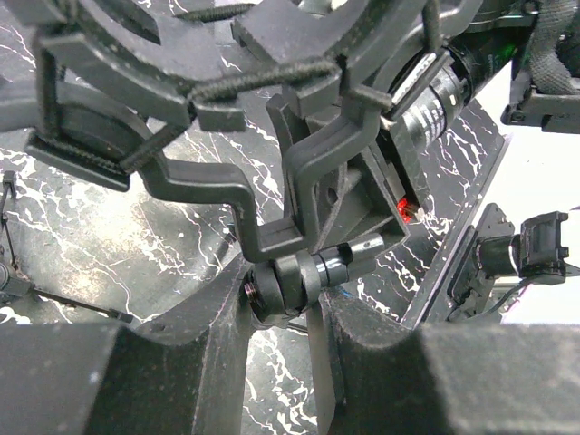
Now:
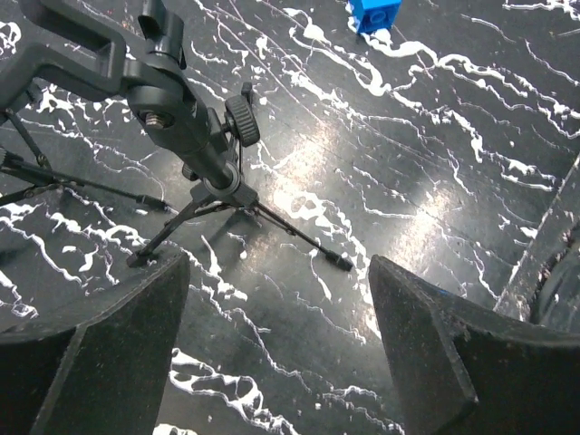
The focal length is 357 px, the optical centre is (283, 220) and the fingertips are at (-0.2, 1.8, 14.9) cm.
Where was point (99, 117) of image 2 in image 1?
[73, 215]
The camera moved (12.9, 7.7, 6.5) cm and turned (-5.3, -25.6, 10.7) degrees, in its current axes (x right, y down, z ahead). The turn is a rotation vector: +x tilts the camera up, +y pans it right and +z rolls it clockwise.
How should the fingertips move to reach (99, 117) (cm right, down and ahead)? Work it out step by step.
Same point in image 1: (73, 215)
Lens distortion: small
Corrected for the turn = (73, 215) rotated by (5.3, 25.6, -10.7) degrees = (251, 205)
Shift in x = 251 − 99 = 152 px
Pixels from centre = 251 − 283 = -32 px
Depth = (focal length × move right − pixels from centre × move ahead) / shift = (357 × 12.9 − (-32) × 6.5) / 152 = (4605.3 − (-208)) / 152 = 4813.3 / 152 = 31.7 cm
Right of the camera ≈ -16.6 cm
Down from the camera ≈ -9.3 cm
Offset = (right, down, depth) − fingertips = (-16.6, -9.3, 31.7) − (-0.2, 1.8, 14.9) = (-16.4, -11.1, 16.8) cm
Between the fingers? no
